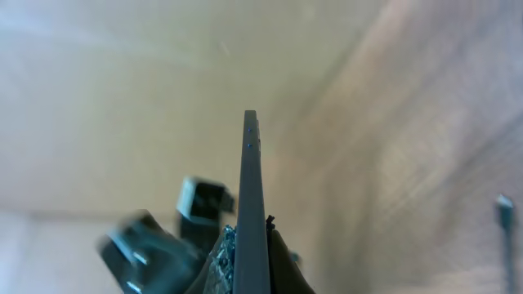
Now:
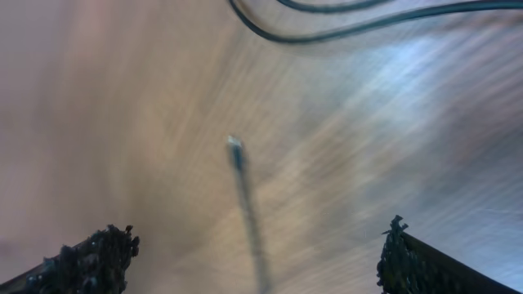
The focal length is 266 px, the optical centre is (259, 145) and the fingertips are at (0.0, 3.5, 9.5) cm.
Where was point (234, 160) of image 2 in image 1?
[500, 219]
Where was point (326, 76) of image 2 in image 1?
out of view
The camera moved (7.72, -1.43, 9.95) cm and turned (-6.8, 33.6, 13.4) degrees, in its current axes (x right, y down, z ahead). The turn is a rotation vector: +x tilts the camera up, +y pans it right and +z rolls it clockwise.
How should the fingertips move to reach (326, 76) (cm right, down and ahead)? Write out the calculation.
Match in image 1: out of view, so can't triangulate
Depth by eye ≈ 19.3 cm
Right of the camera = (x − centre x) × depth / focal length = (326 − 259) × 19.3 / 266 = 4.9 cm
Down from the camera = (y − centre y) × depth / focal length = (76 − 145) × 19.3 / 266 = -5.0 cm
From the fingertips = (right, down, depth) − fingertips = (4.9, -5.0, 19.3) − (0.0, 3.5, 9.5) = (4.9, -8.5, 9.8) cm
Between the fingers? no
